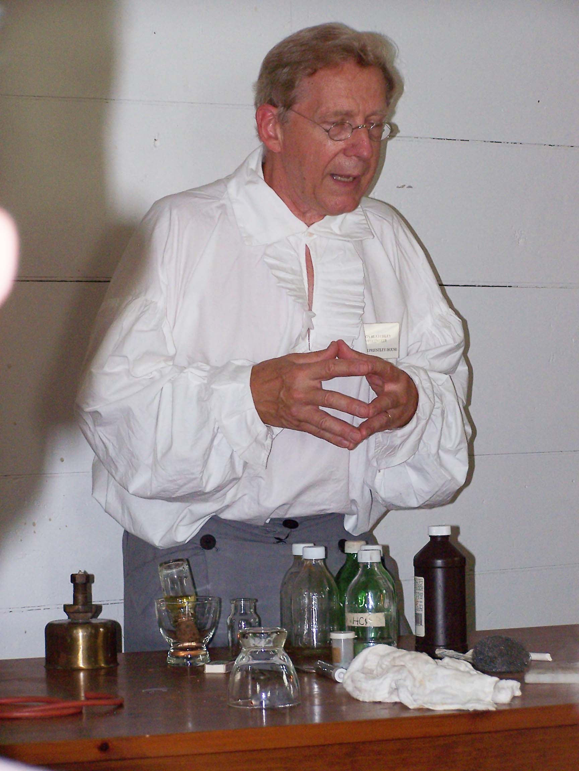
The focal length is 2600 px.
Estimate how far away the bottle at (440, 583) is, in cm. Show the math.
Endpoints: (430, 526), (434, 657)
Real size ≈ 17.3 cm
Apparent size = sqrt((434 - 430)^2 + (657 - 526)^2) = 131 px
Depth = focal length * real size / apparent size = 2600 * 17.3 / 131 = 343.4 cm
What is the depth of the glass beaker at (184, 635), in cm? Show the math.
Endpoints: (197, 596), (197, 666)
Real size ≈ 9.1 cm
Apparent size = 666 - 596 = 70 px
Depth = focal length * real size / apparent size = 2600 * 9.1 / 70 = 338.0 cm
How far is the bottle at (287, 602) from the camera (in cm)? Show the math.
Endpoints: (311, 543), (287, 641)
Real size ≈ 13.8 cm
Apparent size = sqrt((311 - 287)^2 + (641 - 543)^2) = 101 px
Depth = focal length * real size / apparent size = 2600 * 13.8 / 101 = 355.2 cm
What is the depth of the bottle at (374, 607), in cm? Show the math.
Endpoints: (367, 545), (372, 645)
Real size ≈ 13.2 cm
Apparent size = sqrt((372 - 367)^2 + (645 - 545)^2) = 100 px
Depth = focal length * real size / apparent size = 2600 * 13.2 / 100 = 343.2 cm
